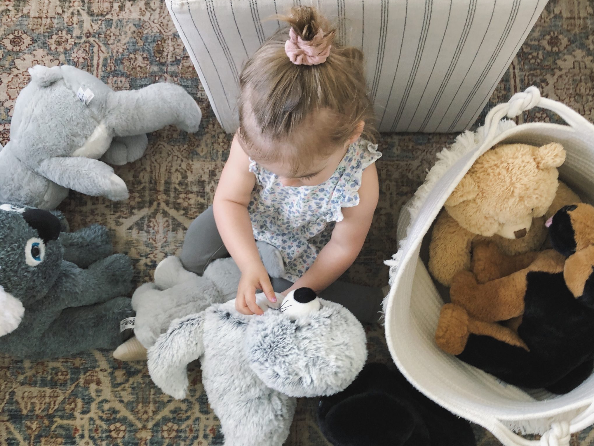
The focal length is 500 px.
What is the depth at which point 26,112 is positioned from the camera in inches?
40.5

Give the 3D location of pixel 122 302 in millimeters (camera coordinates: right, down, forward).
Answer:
(-352, 162, 1038)

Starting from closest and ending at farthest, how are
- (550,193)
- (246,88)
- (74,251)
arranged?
(246,88)
(550,193)
(74,251)

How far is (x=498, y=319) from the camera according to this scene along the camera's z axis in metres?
0.91

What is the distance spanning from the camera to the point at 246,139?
68 centimetres

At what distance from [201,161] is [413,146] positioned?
48cm

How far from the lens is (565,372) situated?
85 cm

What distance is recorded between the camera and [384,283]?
109cm

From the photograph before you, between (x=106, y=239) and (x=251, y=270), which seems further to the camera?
(x=106, y=239)

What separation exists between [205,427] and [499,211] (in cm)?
71

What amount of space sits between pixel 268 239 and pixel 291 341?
0.99ft

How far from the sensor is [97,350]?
3.50 feet

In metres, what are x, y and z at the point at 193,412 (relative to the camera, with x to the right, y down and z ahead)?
(-0.21, 0.39, 1.03)

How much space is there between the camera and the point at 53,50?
1222mm

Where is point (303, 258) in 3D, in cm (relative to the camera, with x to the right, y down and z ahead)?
(1, 7, 99)

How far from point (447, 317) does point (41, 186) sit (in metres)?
0.84

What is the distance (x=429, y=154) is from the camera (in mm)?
1139

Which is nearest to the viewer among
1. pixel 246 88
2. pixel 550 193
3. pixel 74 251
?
pixel 246 88

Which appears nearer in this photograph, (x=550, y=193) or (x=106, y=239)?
(x=550, y=193)

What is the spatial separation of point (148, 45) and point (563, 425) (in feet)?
3.73

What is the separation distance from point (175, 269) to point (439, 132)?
0.66m

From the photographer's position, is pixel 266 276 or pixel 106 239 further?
pixel 106 239

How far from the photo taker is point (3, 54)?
1.22 m
